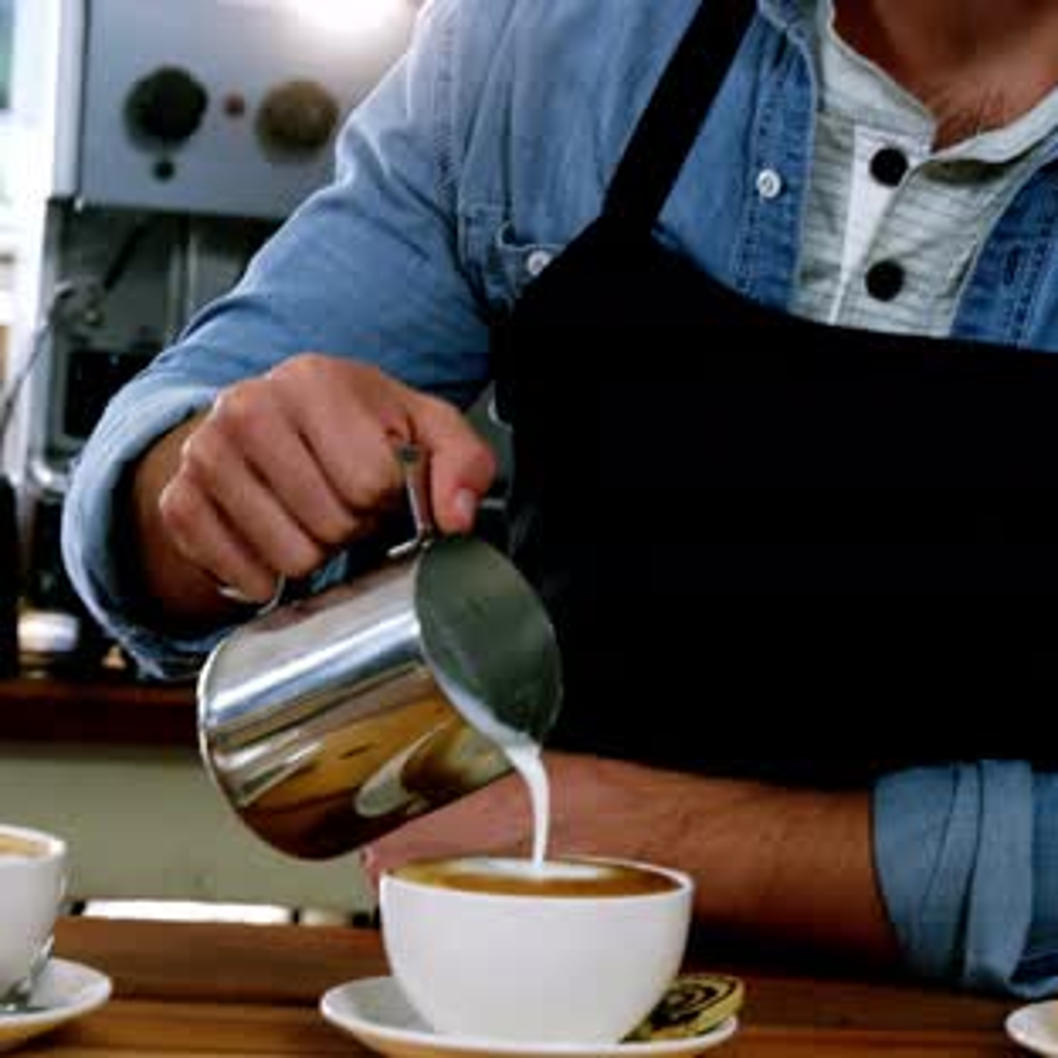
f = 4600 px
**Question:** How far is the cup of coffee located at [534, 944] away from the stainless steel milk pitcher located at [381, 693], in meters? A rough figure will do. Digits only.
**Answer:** 0.12

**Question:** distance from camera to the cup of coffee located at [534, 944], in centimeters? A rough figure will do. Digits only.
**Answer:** 156

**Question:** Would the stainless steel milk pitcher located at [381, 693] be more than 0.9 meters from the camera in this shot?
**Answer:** yes

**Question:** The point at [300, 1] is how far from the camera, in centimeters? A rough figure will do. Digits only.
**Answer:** 290

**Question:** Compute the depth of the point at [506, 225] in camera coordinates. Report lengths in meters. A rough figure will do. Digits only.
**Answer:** 2.02

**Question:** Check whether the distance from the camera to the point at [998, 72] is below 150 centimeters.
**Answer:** no

